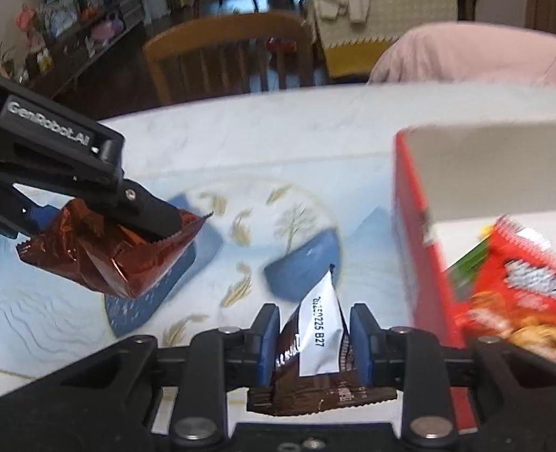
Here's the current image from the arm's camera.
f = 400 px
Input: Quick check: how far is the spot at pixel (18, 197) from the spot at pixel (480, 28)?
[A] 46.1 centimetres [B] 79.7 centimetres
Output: B
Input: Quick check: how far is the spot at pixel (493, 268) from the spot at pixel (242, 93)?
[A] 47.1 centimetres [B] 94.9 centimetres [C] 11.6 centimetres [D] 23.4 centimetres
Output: B
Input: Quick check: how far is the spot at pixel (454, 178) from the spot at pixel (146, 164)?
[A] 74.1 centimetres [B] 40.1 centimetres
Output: B
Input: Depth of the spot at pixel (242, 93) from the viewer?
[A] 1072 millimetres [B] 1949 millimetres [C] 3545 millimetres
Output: A
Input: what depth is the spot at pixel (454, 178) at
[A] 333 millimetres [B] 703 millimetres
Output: A
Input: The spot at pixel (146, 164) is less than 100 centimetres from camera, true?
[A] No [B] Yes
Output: B
